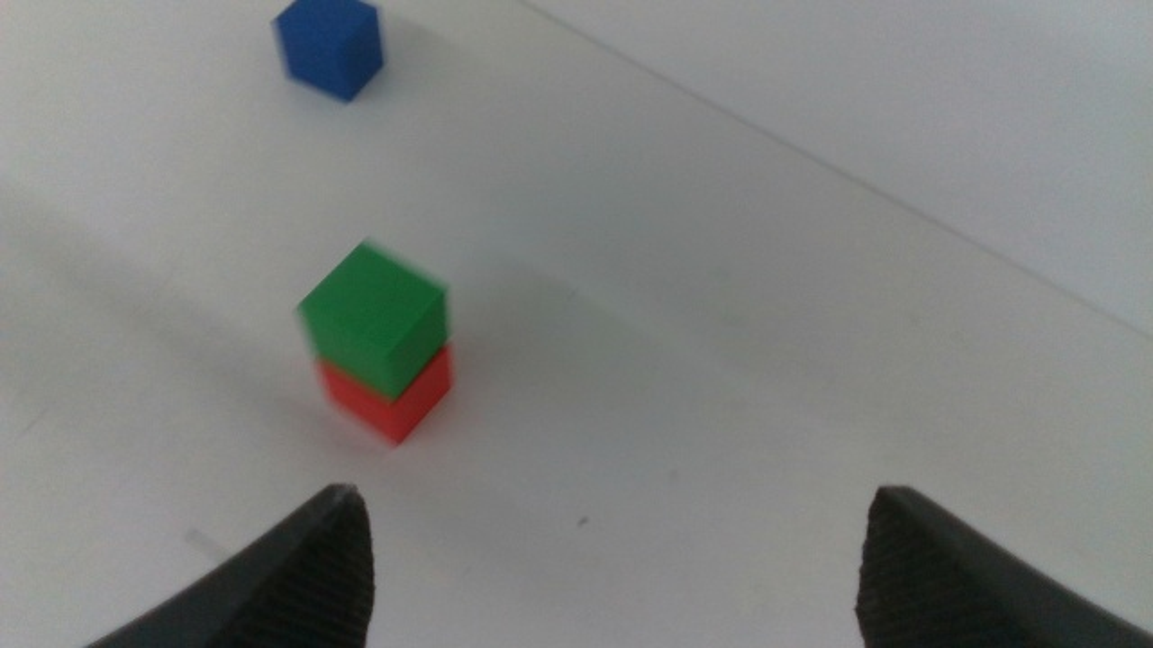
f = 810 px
Let's figure out how wide the green cube at pixel (373, 312) is. A rough figure will do.
Answer: Around 7 centimetres.
Distance of the green cube at pixel (373, 312) from the lens? A rough figure will do.
Answer: Around 39 centimetres.
From this vantage point, how far off is the blue cube at pixel (326, 27)? A rough figure will do.
Answer: Around 56 centimetres.
